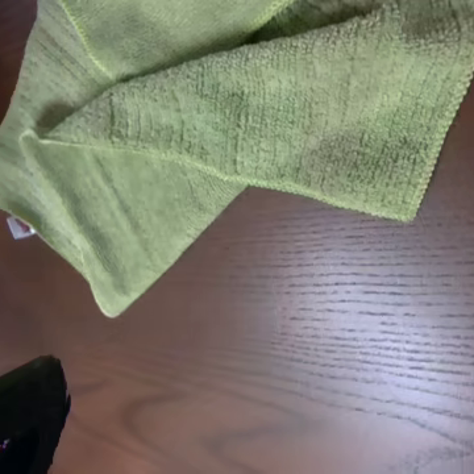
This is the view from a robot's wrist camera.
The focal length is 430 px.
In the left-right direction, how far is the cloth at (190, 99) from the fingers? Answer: 39 millimeters to the left.
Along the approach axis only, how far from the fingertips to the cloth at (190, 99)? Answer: ~150 millimeters.
